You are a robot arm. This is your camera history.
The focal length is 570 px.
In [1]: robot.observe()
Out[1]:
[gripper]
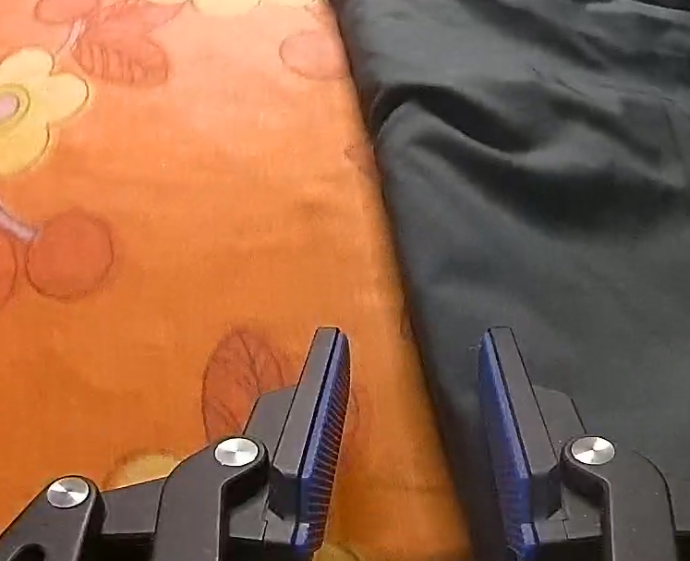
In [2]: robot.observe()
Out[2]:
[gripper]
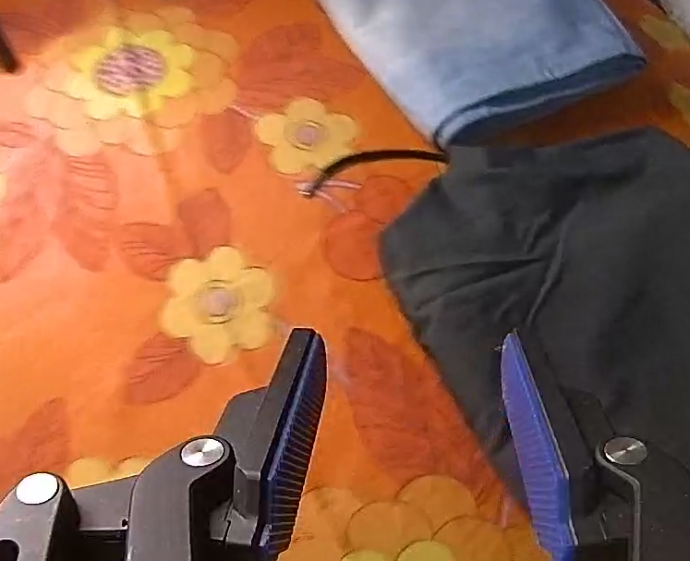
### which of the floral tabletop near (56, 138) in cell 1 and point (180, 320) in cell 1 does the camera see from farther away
the floral tabletop near (56, 138) in cell 1

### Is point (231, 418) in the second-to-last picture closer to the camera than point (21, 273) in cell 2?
yes

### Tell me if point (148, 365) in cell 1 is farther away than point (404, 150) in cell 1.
no

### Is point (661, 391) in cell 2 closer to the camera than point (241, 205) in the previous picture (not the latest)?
no

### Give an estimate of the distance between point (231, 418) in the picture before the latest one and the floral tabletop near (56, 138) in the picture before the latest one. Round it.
about 12 centimeters

